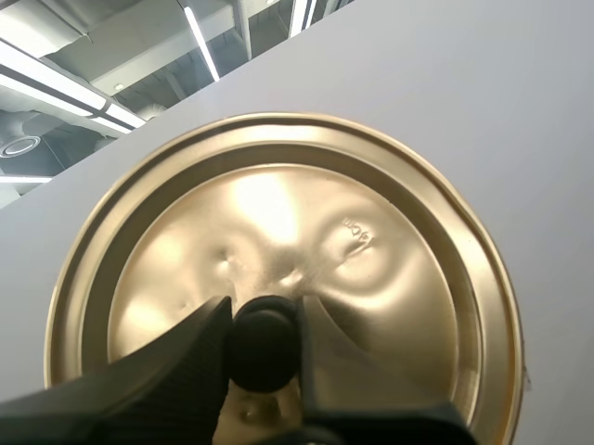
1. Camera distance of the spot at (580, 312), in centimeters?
The spot at (580, 312) sits about 42.4 centimeters away.
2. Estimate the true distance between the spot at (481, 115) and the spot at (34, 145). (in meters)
They're about 1.975 meters apart.
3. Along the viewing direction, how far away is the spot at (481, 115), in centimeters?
The camera is 38.2 centimeters from the spot at (481, 115).
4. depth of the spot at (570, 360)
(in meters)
Maybe 0.431 meters.
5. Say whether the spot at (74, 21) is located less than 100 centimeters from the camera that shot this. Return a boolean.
false
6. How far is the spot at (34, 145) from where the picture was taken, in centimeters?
168.8 centimeters or so.
